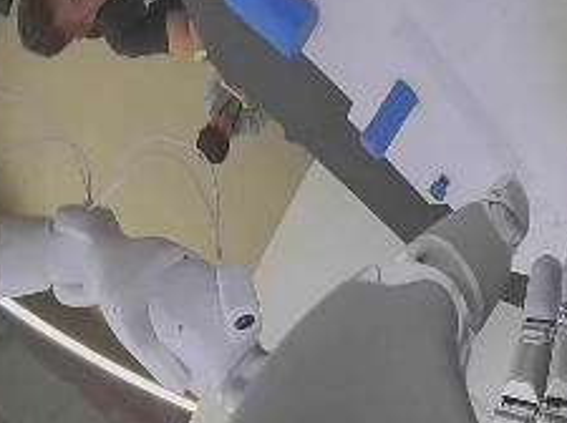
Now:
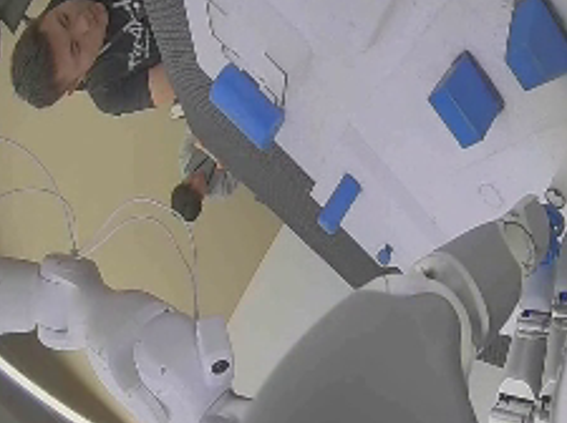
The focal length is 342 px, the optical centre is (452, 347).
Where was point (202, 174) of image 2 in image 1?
[228, 116]
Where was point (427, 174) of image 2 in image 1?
[516, 79]
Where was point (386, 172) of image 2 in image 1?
[454, 77]
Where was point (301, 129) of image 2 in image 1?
[339, 30]
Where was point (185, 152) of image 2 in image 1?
[210, 93]
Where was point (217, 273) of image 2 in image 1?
[246, 214]
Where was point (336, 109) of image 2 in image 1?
out of view
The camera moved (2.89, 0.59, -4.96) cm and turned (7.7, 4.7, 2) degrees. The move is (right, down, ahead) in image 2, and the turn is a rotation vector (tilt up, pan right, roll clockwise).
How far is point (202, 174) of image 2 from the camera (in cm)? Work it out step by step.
In image 1: (228, 116)
Lens distortion: too large to triangulate
Estimated depth ≈ 160.7 cm
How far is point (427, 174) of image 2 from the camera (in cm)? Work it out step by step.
In image 1: (516, 79)
Lens distortion: too large to triangulate
Estimated depth ≈ 19.5 cm
